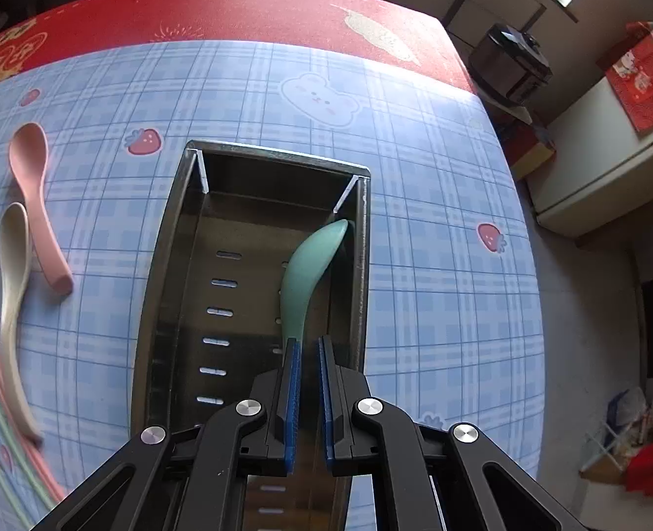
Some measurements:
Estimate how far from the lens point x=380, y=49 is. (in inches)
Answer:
10.5 inches.
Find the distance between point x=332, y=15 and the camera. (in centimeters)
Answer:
Close to 27.3 centimeters.
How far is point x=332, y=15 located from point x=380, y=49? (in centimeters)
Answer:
Straight line: 8.1 centimeters.
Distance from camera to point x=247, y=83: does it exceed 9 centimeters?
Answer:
Yes
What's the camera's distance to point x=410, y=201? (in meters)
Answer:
0.208 meters from the camera.
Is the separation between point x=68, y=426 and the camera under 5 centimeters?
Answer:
No
